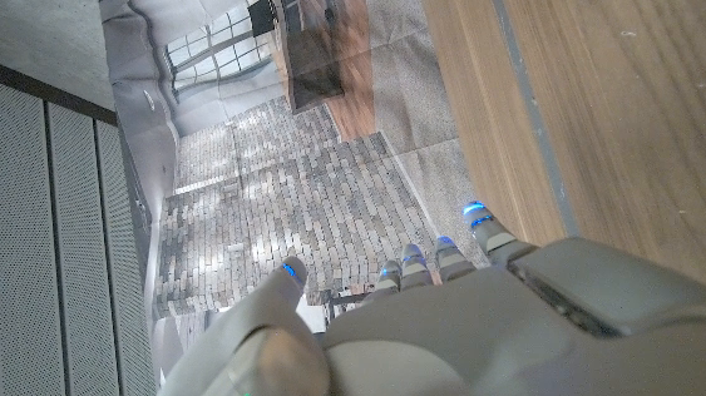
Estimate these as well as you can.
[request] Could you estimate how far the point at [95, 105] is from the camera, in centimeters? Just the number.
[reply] 138
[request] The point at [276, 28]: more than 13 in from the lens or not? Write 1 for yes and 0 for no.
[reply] 1
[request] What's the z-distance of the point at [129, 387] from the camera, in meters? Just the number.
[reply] 1.16
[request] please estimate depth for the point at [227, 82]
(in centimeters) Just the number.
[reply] 68
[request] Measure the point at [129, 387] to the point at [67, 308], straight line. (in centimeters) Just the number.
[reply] 42
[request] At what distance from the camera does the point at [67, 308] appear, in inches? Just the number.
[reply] 41
